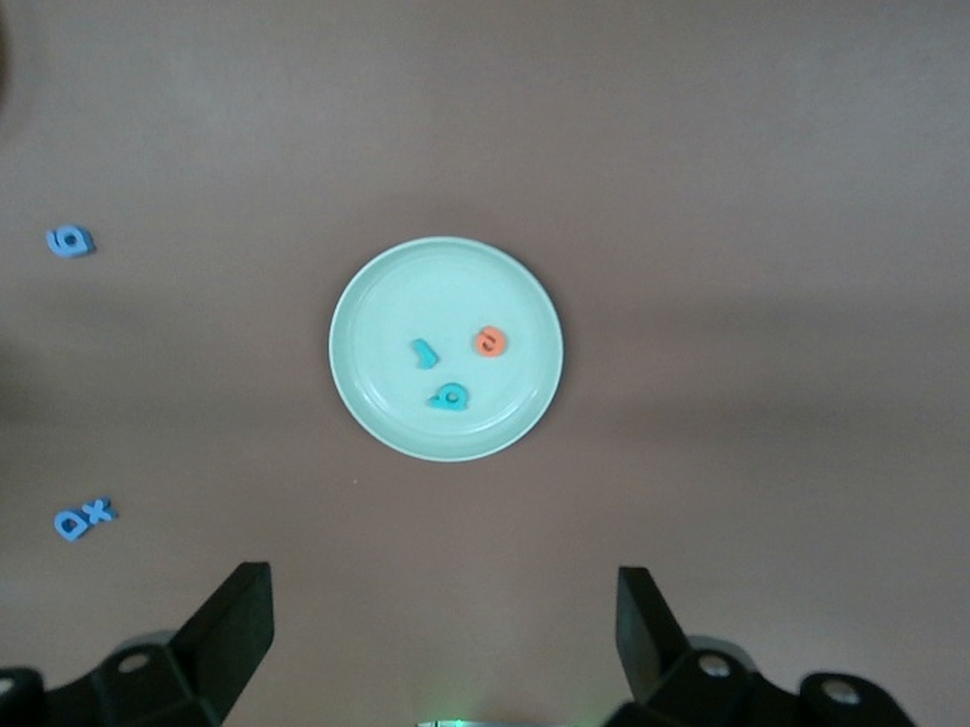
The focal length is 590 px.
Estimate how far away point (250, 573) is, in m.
0.140
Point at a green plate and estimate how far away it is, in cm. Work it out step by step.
Location: (516, 411)
Edge pixels: (329, 349), (563, 349)
Size in pixels = 563 - 329 = 234 px
Actual size ≈ 19.9 cm
Depth = focal length * actual size / size in pixels = 590 * 19.9 / 234 = 50.2 cm
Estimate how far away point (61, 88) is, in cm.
47.4
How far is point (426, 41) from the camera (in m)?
0.453
